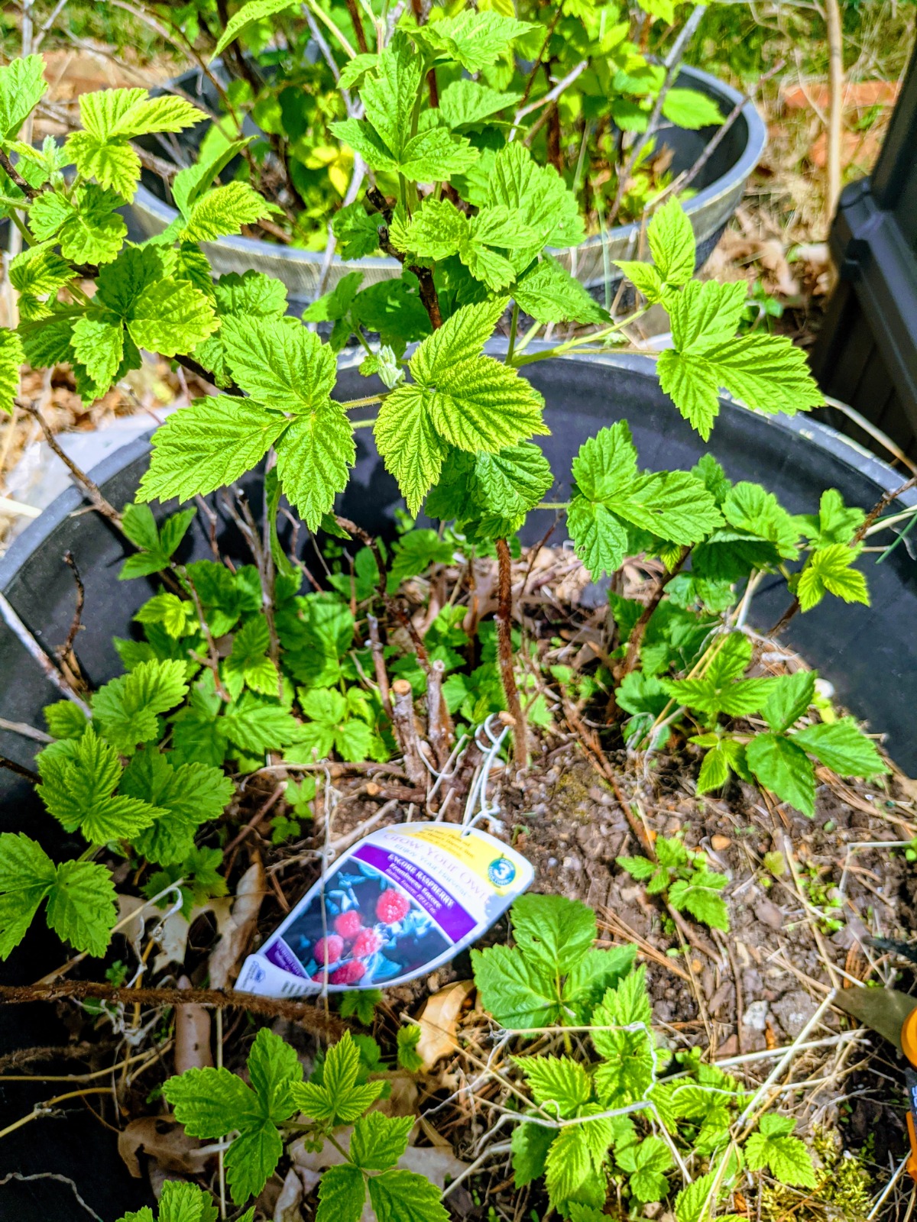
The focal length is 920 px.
**Question:** If you measured the pot rim at <598, 240> with a tape, what would you get along its longest side?
(A) 213.7 centimeters (B) 125.5 centimeters (C) 43.2 centimeters (D) 73.7 centimeters
**Answer:** C

**Question:** Where along the depth axis is the green raspberry leaf at <208, 446>, counting from the camera?
(A) 118.3 centimeters (B) 59.7 centimeters (C) 15.2 centimeters (D) 30.1 centimeters
**Answer:** D

**Question:** the depth at the thorny stem at <507, 651>?
(A) 26.3 centimeters (B) 41.5 centimeters
**Answer:** B

**Question:** what depth is the pot rim at <598, 240> at
(A) 58.2 centimeters (B) 83.8 centimeters
**Answer:** A

